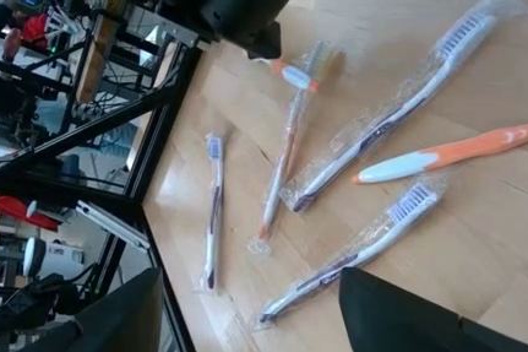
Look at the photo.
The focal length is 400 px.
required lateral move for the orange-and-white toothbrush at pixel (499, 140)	Right.
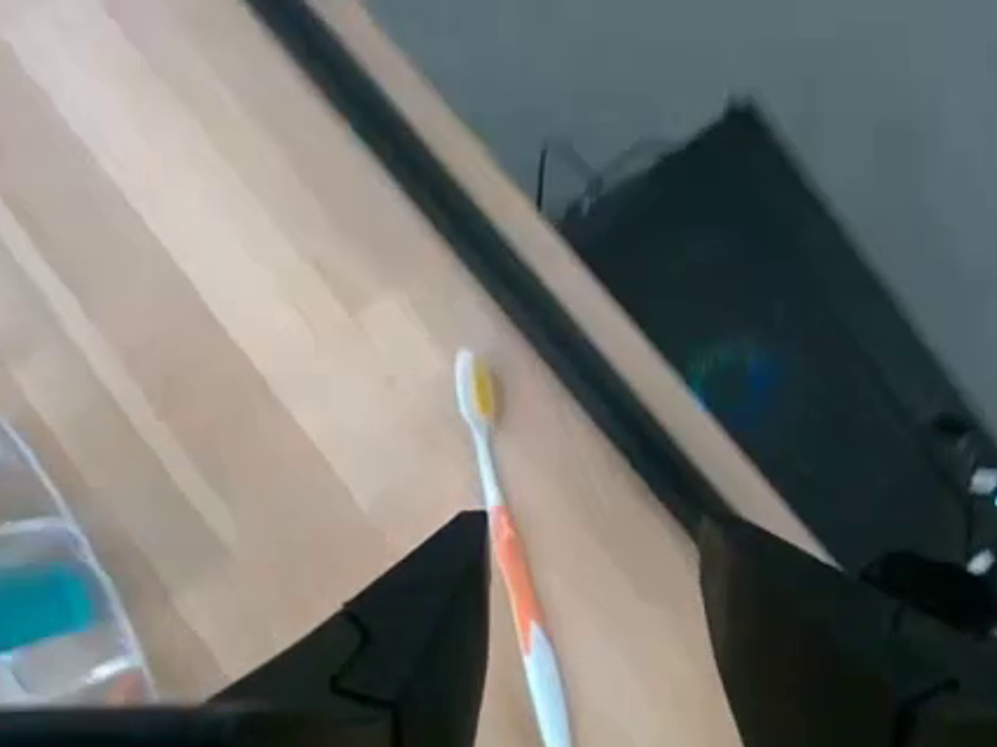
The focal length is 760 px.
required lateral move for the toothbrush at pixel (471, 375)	Left.
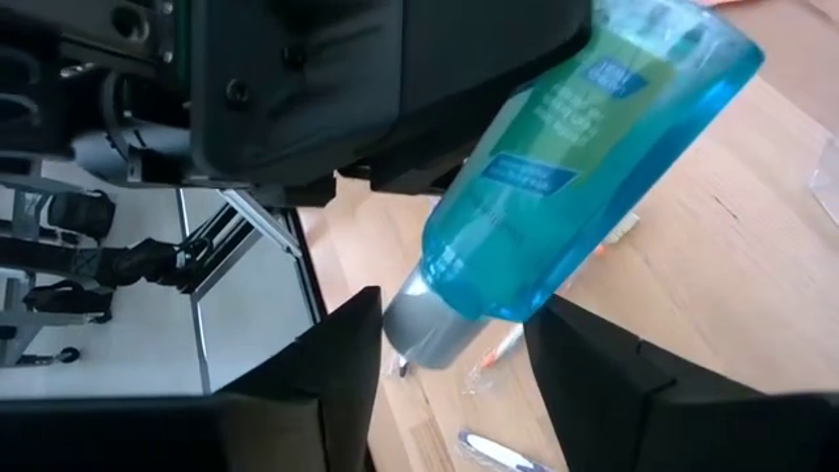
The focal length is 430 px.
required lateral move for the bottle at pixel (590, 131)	Right.
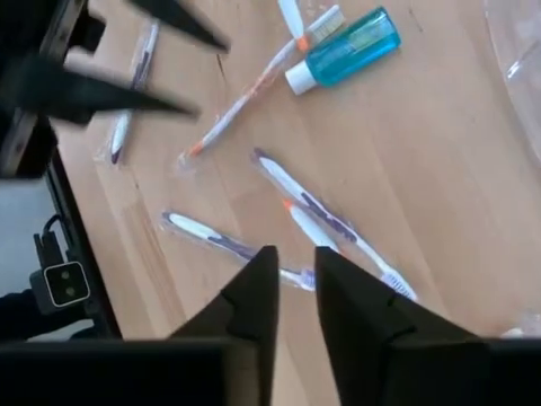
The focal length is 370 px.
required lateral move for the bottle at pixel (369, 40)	Right.
